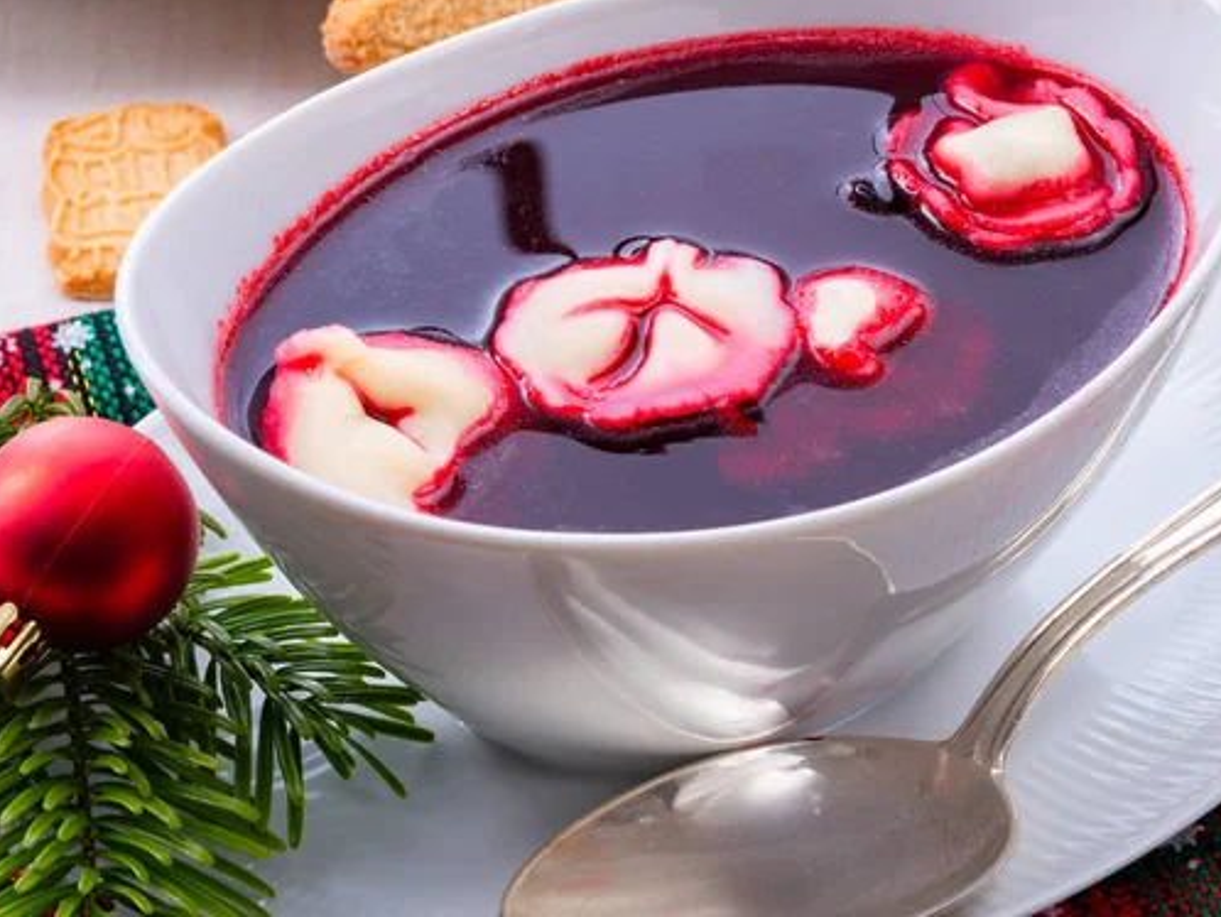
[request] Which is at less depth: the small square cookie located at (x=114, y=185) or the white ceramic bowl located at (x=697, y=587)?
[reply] the white ceramic bowl
